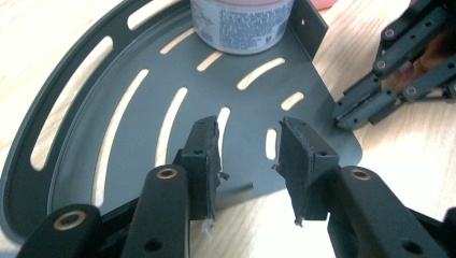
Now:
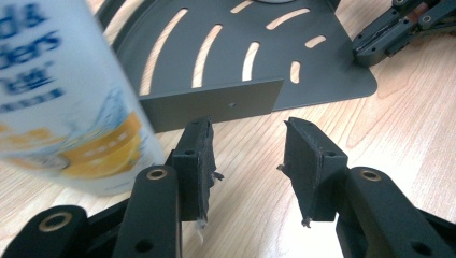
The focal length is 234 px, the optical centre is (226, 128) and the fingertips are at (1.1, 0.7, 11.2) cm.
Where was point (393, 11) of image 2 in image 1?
[374, 78]
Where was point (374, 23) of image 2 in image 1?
[355, 88]
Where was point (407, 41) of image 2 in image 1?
[391, 110]
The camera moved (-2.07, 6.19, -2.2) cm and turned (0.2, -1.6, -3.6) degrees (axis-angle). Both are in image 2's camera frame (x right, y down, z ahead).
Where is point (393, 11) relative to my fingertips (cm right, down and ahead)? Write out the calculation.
In image 1: (374, 78)
Lens distortion: small
With the camera's turn undone = (374, 78) rotated by (-0.2, 1.6, 3.6) degrees = (386, 88)
Disparity in y = 88 - 11 = 77 px
Pixels from centre = 88 - 128 = -40 px
Depth = (focal length * move down - pixels from centre * move ahead) / disparity = (234 * 6.19 - (-40) * (-2.2)) / 77 = (1448.46 - 88) / 77 = 1360.46 / 77 = 17.7 cm
Right of the camera: about 12.7 cm
Down from the camera: about -9.0 cm
From the fingertips = (right, down, depth) - fingertips = (12.7, -9.0, 17.7) - (1.1, 0.7, 11.2) = (11.6, -9.7, 6.5) cm
If I closed now, would that point be between the fingertips? no
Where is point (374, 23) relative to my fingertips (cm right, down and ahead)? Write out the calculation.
In image 1: (355, 88)
Lens distortion: small
With the camera's turn undone = (355, 88) rotated by (-0.2, 1.6, 3.6) degrees = (366, 97)
Disparity in y = 97 - 23 = 74 px
Pixels from centre = 97 - 128 = -31 px
Depth = (focal length * move down - pixels from centre * move ahead) / disparity = (234 * 6.19 - (-31) * (-2.2)) / 74 = (1448.46 - 68.2) / 74 = 1380.26 / 74 = 18.7 cm
Right of the camera: about 12.0 cm
Down from the camera: about -8.5 cm
From the fingertips = (right, down, depth) - fingertips = (12.0, -8.5, 18.7) - (1.1, 0.7, 11.2) = (10.9, -9.2, 7.5) cm
If I closed now, would that point be between the fingertips? no
